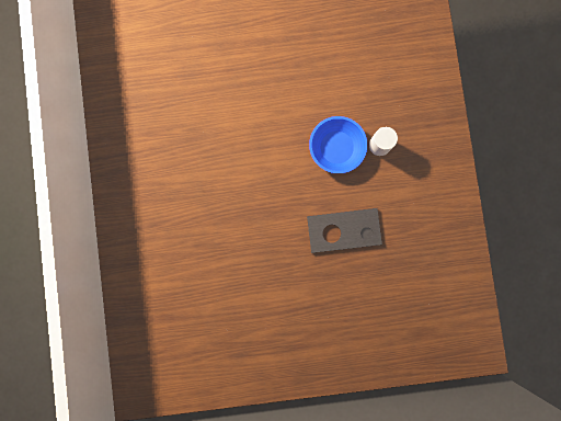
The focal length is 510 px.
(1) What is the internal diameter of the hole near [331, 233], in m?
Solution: 0.04
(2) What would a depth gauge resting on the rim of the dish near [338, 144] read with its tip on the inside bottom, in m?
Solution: 0.03
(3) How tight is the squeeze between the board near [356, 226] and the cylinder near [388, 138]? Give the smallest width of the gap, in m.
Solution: 0.11
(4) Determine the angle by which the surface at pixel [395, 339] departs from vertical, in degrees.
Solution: 90
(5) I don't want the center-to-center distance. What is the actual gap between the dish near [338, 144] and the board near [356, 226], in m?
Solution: 0.08
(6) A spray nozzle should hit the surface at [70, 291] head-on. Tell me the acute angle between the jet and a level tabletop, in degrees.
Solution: 0
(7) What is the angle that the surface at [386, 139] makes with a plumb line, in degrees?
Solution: 90
